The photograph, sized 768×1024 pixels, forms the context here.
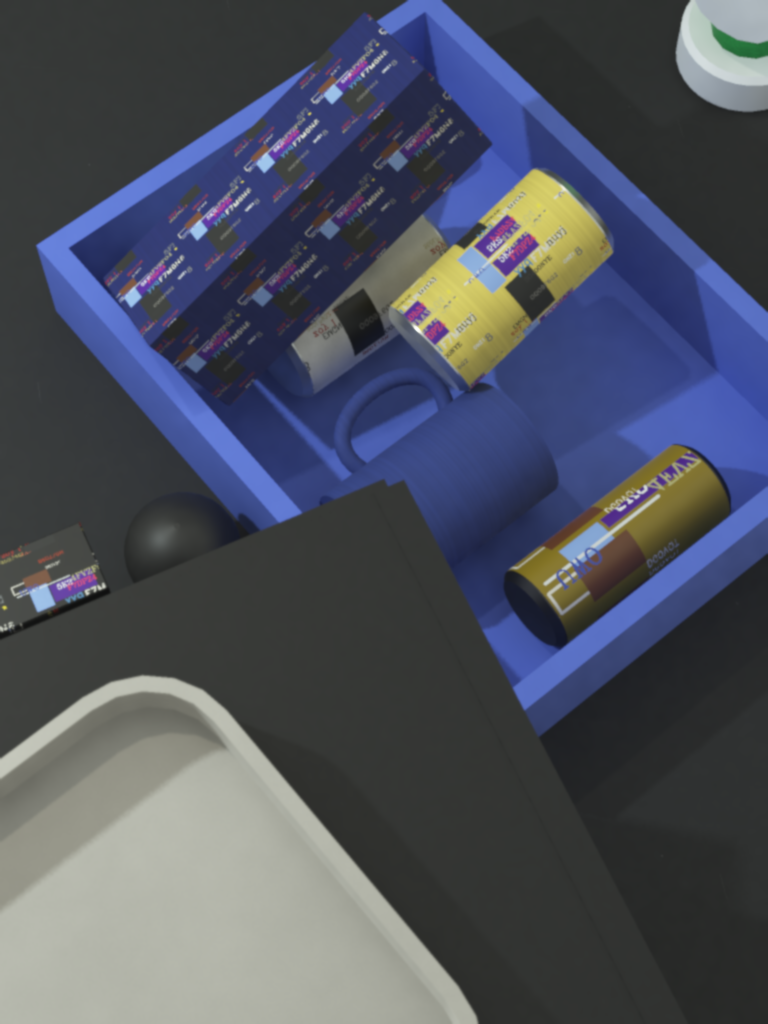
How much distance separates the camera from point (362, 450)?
1184mm

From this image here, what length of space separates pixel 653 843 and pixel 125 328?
41.7 centimetres

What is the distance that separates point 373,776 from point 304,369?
538 mm

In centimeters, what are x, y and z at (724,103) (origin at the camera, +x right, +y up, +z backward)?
(22.1, 26.6, -128.3)

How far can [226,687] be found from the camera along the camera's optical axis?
0.655m

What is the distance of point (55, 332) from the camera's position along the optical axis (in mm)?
1223

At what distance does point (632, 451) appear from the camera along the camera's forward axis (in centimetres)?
118.3

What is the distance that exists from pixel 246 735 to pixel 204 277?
1.590 feet

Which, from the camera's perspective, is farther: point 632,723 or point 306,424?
point 306,424

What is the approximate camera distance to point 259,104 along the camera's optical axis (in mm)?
1204

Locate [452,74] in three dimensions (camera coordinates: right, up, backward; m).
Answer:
(0.044, 0.278, -1.255)

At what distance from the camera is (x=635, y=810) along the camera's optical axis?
43.01 inches

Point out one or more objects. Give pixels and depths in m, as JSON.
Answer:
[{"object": "box", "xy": [296, 211], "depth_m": 1.059}]

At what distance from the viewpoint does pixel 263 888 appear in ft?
2.044

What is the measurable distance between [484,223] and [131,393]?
24.4 cm

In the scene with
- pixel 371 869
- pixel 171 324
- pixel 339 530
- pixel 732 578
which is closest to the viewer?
pixel 371 869

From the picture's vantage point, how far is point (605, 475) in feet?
3.859

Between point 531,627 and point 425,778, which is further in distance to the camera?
point 531,627
